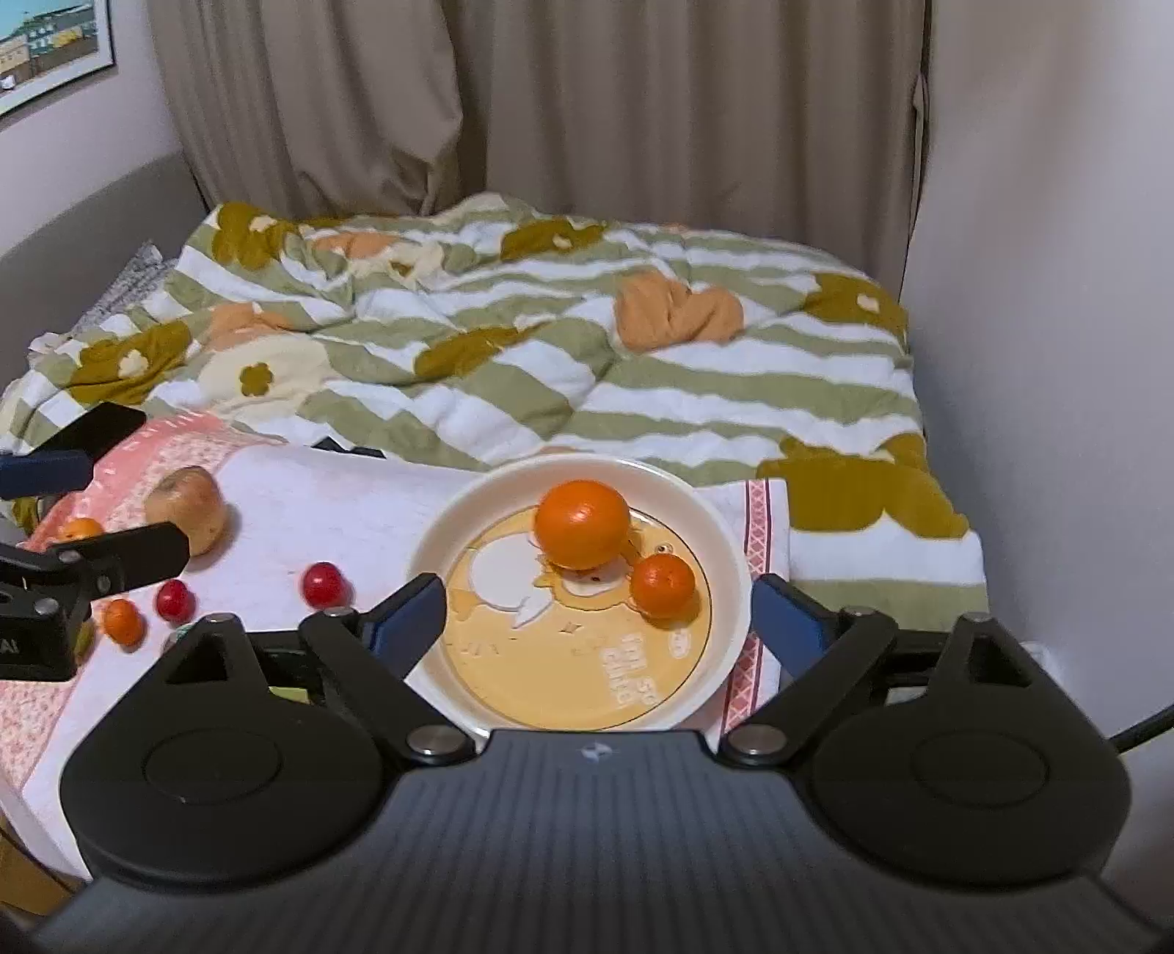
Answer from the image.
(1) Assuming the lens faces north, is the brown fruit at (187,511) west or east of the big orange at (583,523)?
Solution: west
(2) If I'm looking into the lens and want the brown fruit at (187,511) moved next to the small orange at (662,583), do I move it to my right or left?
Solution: left
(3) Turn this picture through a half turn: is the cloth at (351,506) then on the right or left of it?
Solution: right
